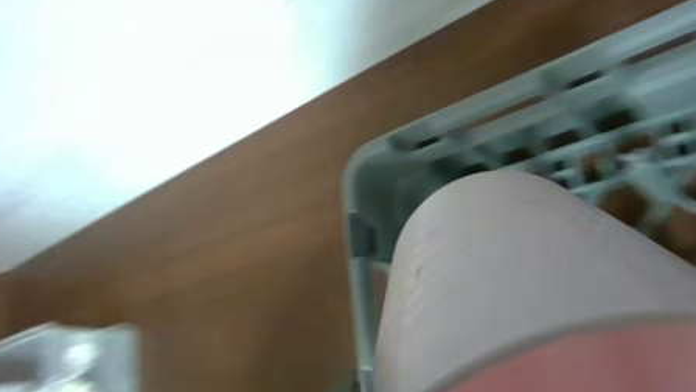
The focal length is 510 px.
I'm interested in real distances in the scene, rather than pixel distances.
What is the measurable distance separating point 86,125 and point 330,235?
0.286 m

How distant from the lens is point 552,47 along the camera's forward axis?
0.355 meters

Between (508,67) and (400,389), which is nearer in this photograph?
(400,389)

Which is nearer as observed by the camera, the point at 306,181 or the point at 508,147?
the point at 508,147

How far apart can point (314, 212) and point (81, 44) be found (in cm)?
23.9

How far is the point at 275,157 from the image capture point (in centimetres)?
54.4

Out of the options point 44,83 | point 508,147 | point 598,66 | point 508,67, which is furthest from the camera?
point 44,83

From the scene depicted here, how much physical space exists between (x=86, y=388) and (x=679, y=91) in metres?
0.758

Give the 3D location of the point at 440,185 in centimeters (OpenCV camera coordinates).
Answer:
(6.5, -0.7, 35.1)

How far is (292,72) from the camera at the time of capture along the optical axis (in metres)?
0.471

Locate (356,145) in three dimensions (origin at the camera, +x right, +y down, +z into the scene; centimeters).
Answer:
(0.8, -4.6, 46.7)

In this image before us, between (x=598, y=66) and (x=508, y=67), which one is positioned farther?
(x=508, y=67)

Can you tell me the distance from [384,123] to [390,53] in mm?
64

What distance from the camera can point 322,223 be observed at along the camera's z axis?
0.479 m

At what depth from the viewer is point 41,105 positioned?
1.616 ft

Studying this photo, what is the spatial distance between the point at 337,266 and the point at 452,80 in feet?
0.621

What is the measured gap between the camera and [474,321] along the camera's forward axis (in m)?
0.074

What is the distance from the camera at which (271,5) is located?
0.385 m

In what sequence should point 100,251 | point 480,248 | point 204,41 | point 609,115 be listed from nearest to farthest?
1. point 480,248
2. point 609,115
3. point 204,41
4. point 100,251

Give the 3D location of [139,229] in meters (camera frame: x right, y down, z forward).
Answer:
(-0.296, 0.048, 0.727)

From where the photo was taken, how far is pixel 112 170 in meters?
0.654

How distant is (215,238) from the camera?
59.3 centimetres

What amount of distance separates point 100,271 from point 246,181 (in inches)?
14.64
